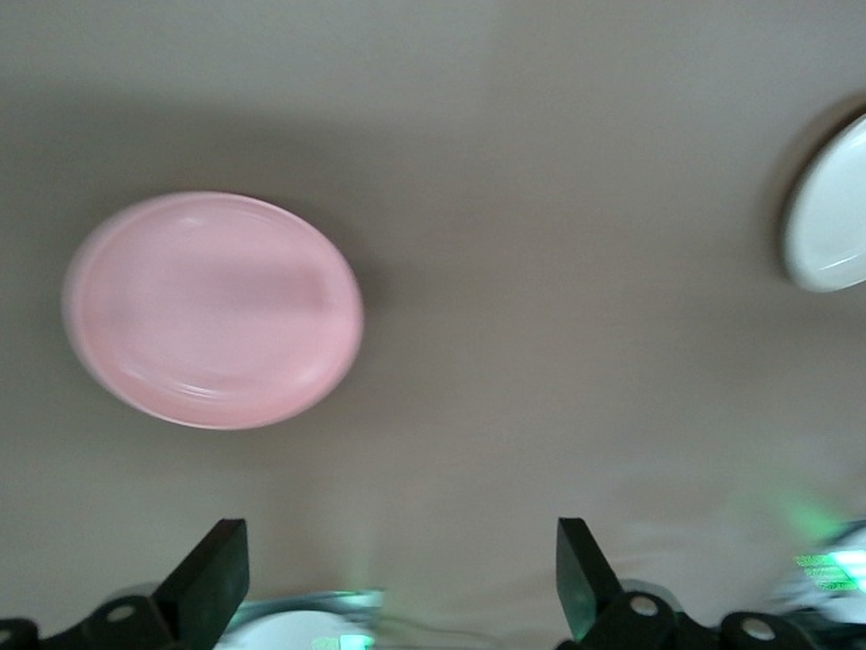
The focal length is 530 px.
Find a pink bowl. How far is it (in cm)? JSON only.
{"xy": [214, 312], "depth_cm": 40.3}
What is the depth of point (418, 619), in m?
0.697
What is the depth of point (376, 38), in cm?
34.3
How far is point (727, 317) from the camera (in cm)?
57.2
